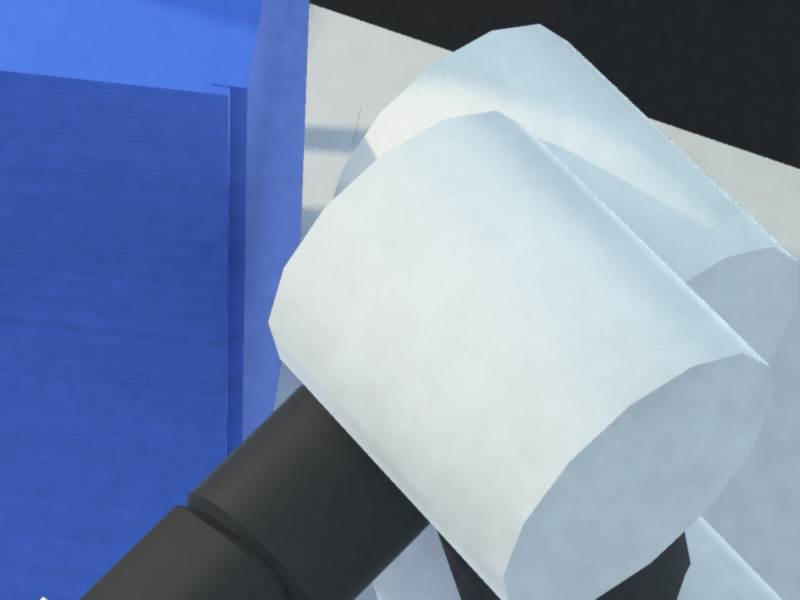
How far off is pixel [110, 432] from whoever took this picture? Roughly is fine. 4 ft
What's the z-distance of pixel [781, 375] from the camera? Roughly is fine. 5 ft
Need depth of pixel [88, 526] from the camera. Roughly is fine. 4 ft
